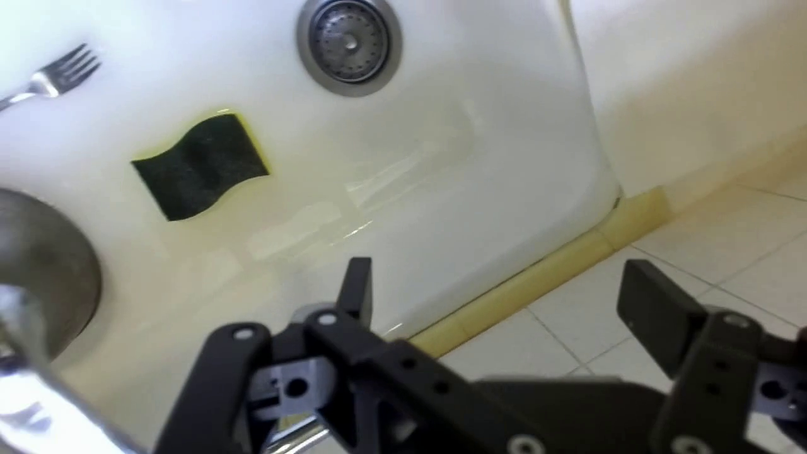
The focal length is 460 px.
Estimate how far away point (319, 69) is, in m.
0.49
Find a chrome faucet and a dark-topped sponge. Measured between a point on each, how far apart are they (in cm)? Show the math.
Chrome faucet: at (41, 410), depth ≈ 15.0 cm
Dark-topped sponge: at (200, 166), depth ≈ 46.9 cm
Difference across the image ≈ 15.2 cm
Depth difference = 46.9 − 15.0 = 31.9 cm
Total distance = √(difference across the image² + depth difference²) = √(15.2² + 31.9²) = 35.3 cm
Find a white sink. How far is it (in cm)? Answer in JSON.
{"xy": [536, 127], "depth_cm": 46.0}
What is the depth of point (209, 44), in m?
0.46
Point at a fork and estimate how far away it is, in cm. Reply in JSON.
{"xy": [60, 72], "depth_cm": 43.4}
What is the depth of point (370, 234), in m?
0.55
